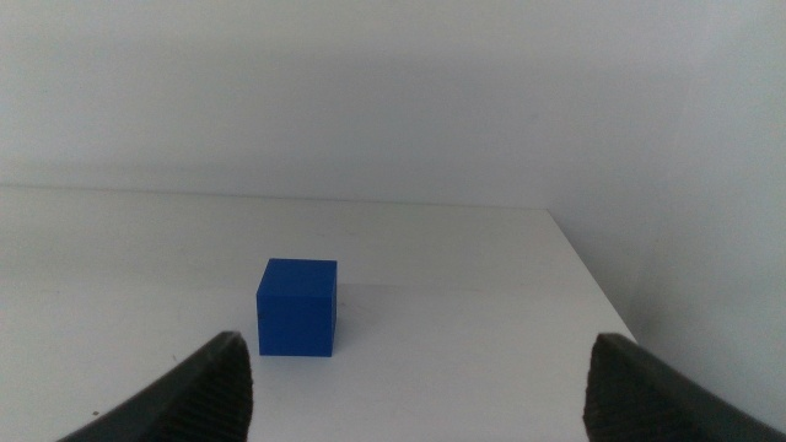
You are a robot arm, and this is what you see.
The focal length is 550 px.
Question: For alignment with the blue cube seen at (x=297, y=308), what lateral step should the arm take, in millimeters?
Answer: left 70mm

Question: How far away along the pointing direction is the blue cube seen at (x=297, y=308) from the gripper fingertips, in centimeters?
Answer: 22.9cm

